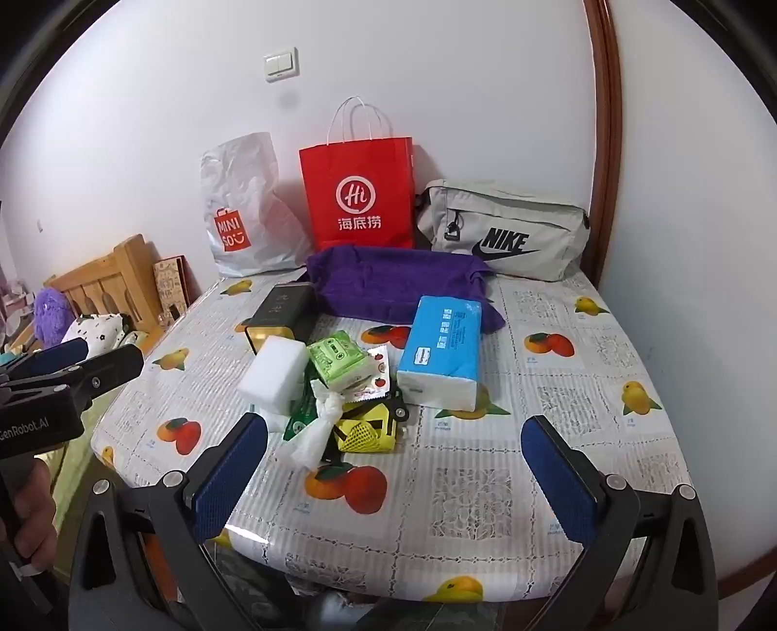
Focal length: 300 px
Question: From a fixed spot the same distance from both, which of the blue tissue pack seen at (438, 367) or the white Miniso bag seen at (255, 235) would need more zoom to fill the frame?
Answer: the blue tissue pack

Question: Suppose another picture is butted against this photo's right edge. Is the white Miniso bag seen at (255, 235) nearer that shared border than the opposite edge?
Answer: no

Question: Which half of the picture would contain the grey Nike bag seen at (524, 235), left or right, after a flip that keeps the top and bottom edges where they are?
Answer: left

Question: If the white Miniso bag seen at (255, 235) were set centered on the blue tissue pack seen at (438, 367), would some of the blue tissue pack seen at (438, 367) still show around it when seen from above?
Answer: no

